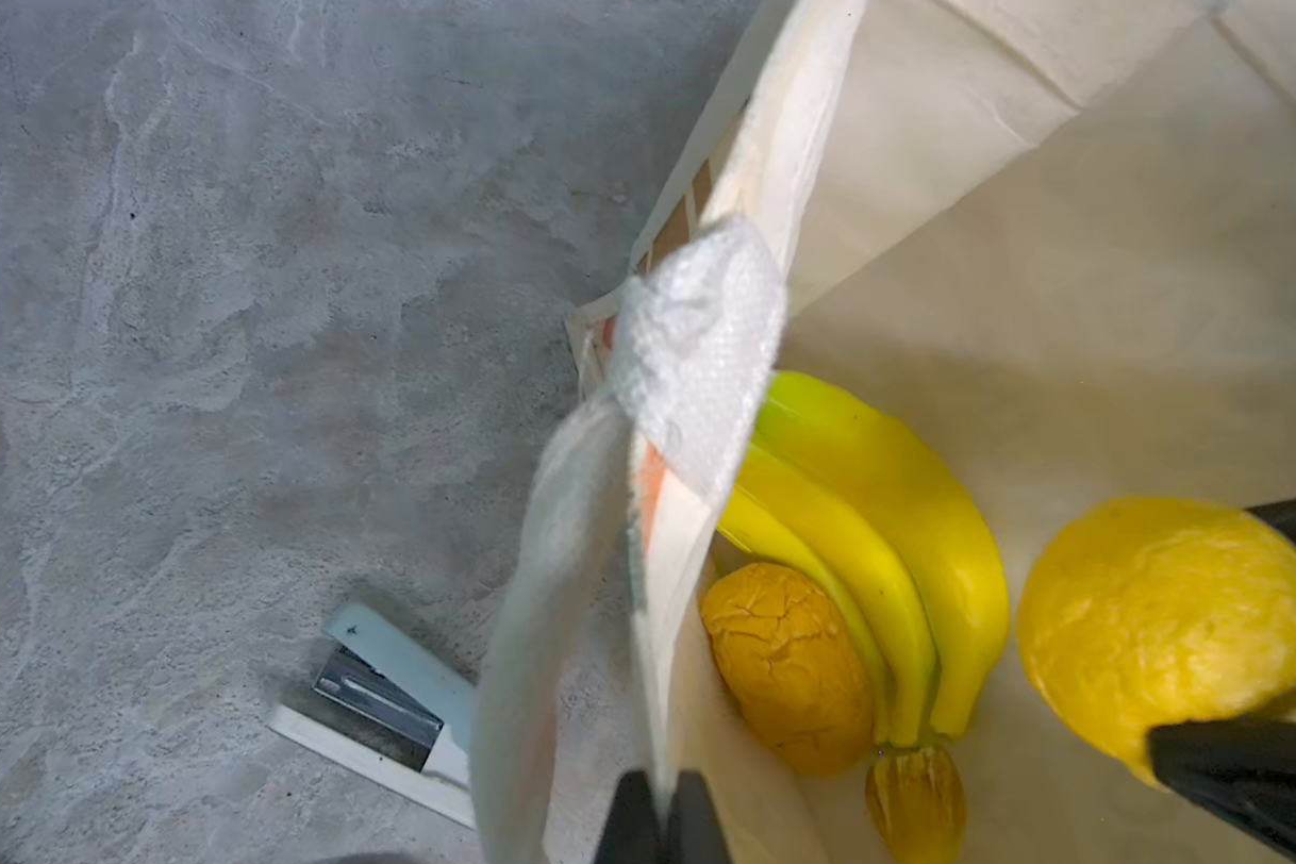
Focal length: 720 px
From the image, the width of the wrinkled yellow-orange fruit located at (x=790, y=664) is estimated at 5 cm.
In this photo, of the wrinkled yellow-orange fruit located at (x=790, y=664) and the yellow fruit located at (x=1173, y=607), the one closer to the camera is the yellow fruit.
